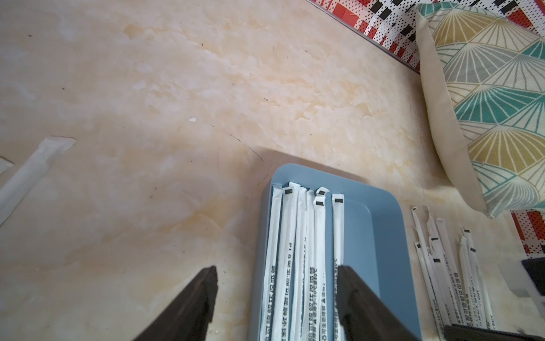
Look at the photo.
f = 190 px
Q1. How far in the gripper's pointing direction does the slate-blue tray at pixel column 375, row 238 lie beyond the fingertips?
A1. About 5.1 in.

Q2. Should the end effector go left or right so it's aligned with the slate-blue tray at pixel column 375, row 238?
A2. Right.

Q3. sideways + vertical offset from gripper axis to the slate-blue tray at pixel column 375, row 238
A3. Right by 5.4 in and down by 4.3 in.

